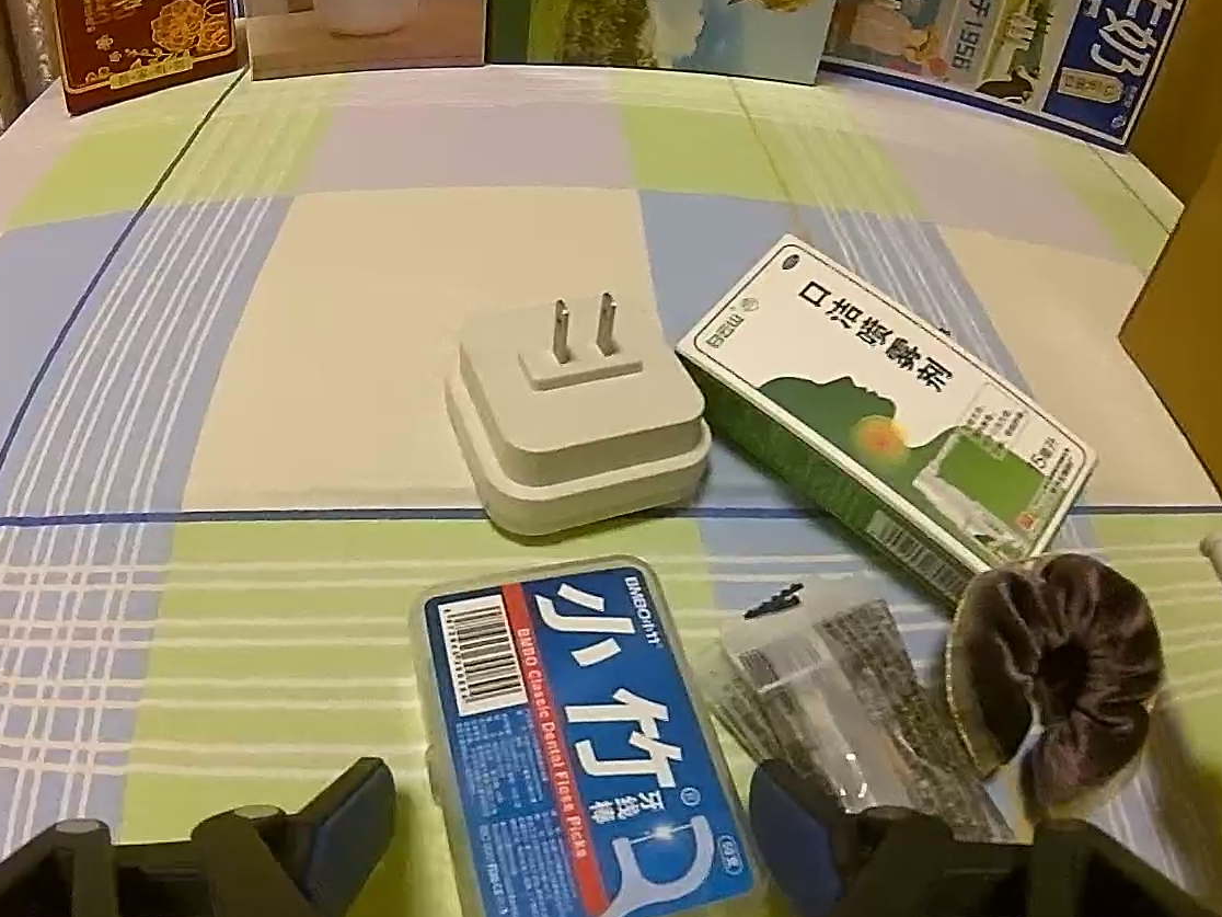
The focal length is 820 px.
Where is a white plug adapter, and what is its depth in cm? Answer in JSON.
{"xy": [574, 407], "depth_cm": 20.1}
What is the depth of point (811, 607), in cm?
18.3
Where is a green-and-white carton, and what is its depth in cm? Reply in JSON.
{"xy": [817, 373], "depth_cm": 20.7}
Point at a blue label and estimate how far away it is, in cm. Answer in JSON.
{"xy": [598, 817], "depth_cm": 13.6}
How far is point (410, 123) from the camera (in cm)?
34.0
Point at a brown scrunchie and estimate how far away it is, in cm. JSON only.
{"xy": [1055, 639], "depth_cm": 16.5}
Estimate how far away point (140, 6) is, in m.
0.313
